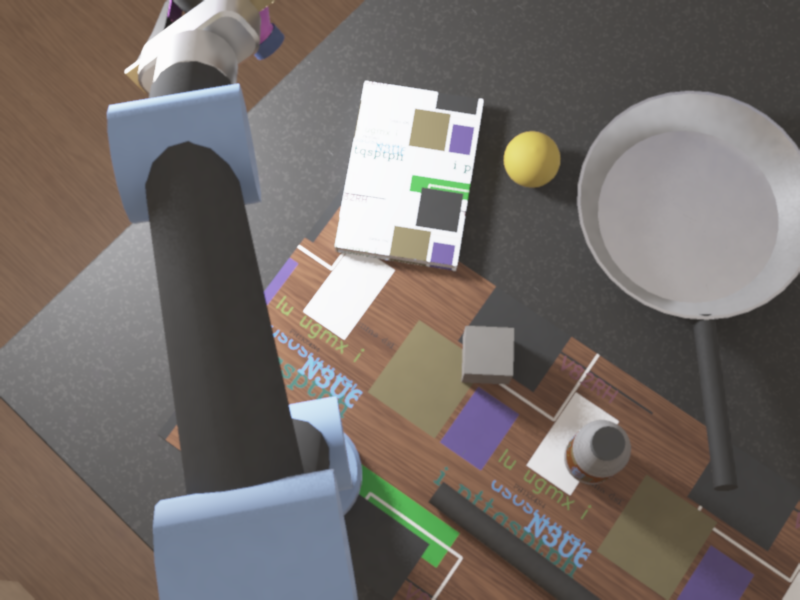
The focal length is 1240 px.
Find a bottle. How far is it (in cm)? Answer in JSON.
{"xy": [597, 452], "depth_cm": 111.1}
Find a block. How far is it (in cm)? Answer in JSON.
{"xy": [487, 355], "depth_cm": 119.6}
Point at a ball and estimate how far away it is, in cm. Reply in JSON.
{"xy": [532, 159], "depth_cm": 123.8}
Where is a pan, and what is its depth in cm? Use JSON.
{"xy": [695, 222], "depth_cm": 127.6}
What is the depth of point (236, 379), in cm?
63.3
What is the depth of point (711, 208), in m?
1.28
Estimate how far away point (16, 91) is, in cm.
219.7
